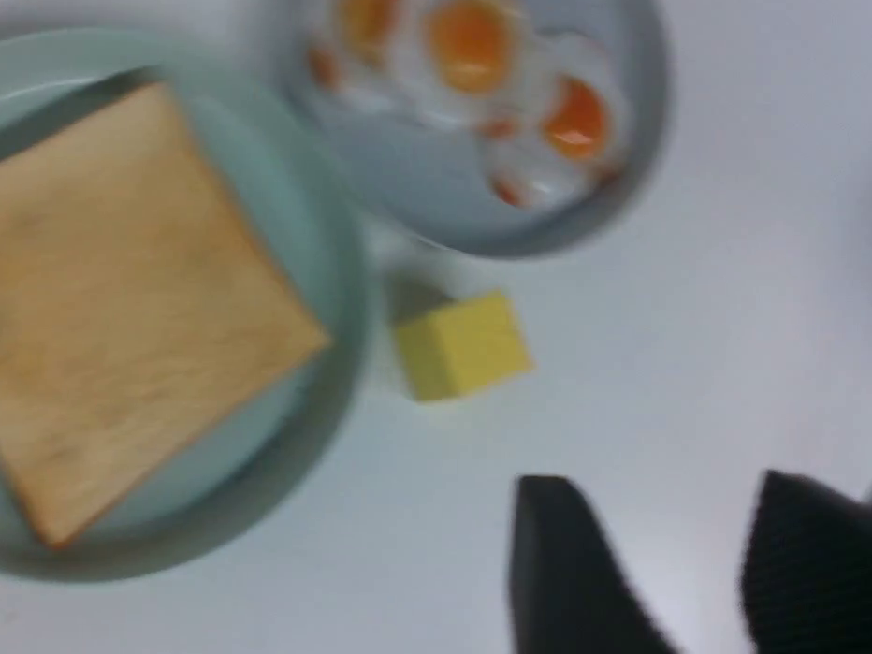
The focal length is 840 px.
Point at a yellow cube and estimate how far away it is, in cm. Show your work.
Position in the image: (463, 351)
Opposite edges: (404, 369), (516, 327)
Size in the image = sqrt((516 - 404)^2 + (369 - 327)^2) = 120 px
Actual size ≈ 4.9 cm
Depth = focal length * actual size / size in the image = 840 * 4.9 / 120 = 34.3 cm
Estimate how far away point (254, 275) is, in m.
0.304
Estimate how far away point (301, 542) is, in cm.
31.8
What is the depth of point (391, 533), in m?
0.332
